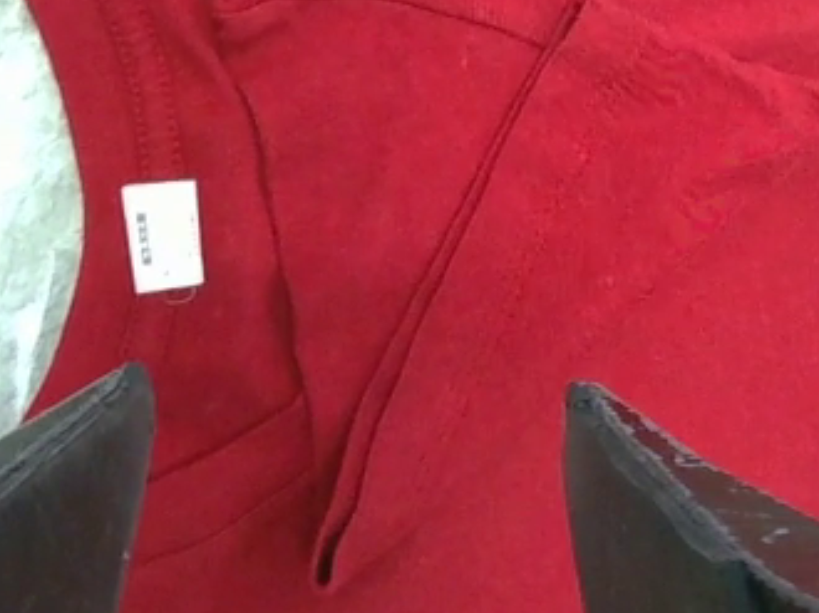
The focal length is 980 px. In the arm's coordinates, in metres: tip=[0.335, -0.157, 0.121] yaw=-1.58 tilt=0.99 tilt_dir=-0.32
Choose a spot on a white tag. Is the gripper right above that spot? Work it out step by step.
White tag: pixel (162, 232)
Spot straight below the gripper: (193, 367)
Gap right in the image ≈ -0.009 m
Gap up in the image ≈ 0.034 m
Image right, in the arm's axes = (cos(yaw), sin(yaw)) = (cos(-1.58), sin(-1.58)) = (-0.009, -1.000)
Image up, in the arm's axes = (-sin(yaw), cos(yaw)) = (1.000, -0.009)
Move = gap right × image right + gap up × image up = -0.009 × (-0.009, -1.000) + 0.034 × (1.000, -0.009) = (0.034, 0.009) m
Target = tip + move = (0.335, -0.157) + (0.034, 0.009) = (0.369, -0.148) m
Distance to move = √(0.034² + 0.009²) = 0.035 m
Lined up (within 0.02 m)? 0.035 ≥ 0.02, so no
